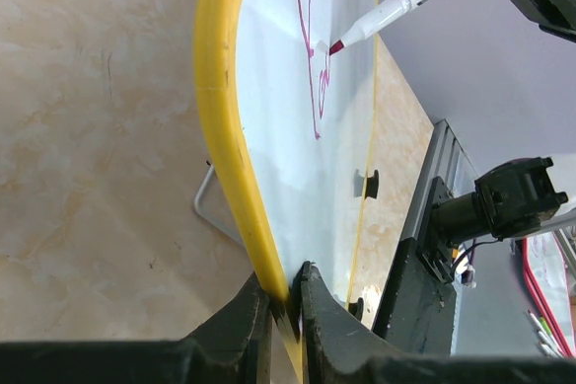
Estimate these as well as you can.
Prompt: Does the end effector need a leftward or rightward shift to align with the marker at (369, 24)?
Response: right

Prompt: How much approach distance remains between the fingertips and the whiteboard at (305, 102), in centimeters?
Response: roughly 2.8 centimeters

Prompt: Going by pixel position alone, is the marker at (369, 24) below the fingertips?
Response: no

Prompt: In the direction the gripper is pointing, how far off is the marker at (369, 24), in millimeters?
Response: roughly 83 millimeters

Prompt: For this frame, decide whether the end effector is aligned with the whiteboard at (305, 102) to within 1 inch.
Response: no

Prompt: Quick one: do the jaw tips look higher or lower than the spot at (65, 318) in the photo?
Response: higher

